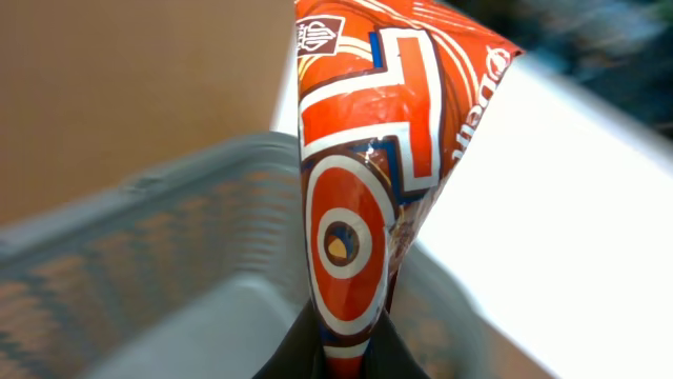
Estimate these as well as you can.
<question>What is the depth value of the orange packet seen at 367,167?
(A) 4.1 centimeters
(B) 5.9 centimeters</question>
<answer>(B) 5.9 centimeters</answer>
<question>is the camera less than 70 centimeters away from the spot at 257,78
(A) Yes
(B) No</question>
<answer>(A) Yes</answer>
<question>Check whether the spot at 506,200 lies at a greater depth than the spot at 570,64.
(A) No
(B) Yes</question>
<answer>(B) Yes</answer>
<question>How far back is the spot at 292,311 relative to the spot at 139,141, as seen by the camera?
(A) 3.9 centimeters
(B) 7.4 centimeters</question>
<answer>(B) 7.4 centimeters</answer>
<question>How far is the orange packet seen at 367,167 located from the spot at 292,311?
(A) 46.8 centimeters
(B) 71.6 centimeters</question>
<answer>(A) 46.8 centimeters</answer>
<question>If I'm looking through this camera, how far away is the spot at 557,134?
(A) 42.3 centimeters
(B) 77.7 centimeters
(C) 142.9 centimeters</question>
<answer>(A) 42.3 centimeters</answer>
